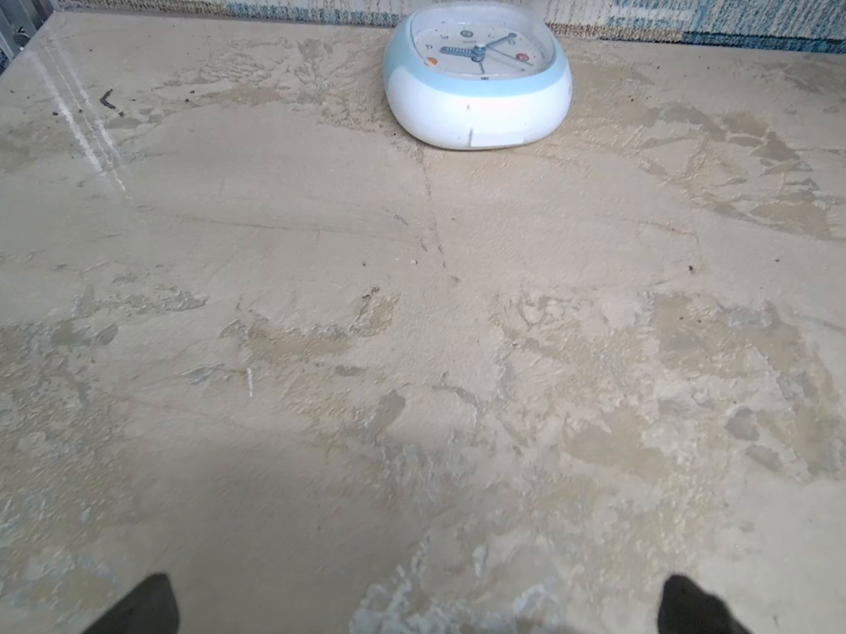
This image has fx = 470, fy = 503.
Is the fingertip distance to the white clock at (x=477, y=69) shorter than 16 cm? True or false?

False

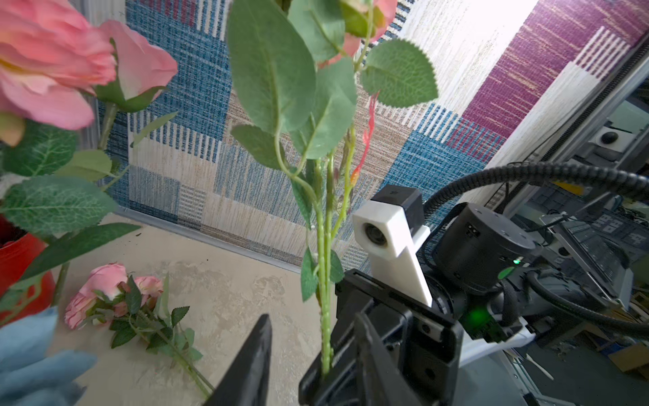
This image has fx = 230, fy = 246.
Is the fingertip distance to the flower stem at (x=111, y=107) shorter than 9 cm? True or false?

False

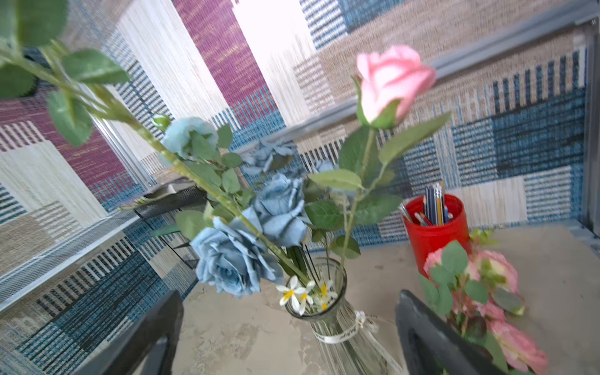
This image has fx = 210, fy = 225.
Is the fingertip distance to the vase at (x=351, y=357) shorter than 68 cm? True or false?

True

